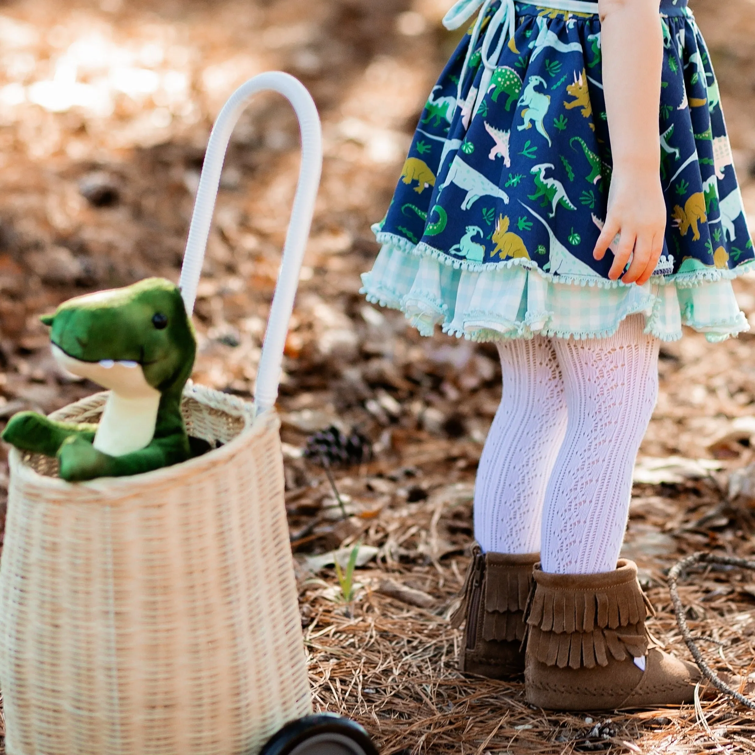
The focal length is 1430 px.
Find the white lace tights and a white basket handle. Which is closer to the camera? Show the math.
White lace tights: pixel (567, 448), depth ≈ 118.2 cm
White basket handle: pixel (296, 216), depth ≈ 101.5 cm
Compare the depths: 101.5 < 118.2
Closer: white basket handle
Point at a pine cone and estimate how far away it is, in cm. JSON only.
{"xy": [338, 447], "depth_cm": 166.7}
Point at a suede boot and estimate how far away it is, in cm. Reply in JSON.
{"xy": [597, 645], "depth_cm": 117.3}
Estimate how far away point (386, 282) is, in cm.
118.1
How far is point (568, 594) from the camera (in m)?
1.167
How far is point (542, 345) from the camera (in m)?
1.208
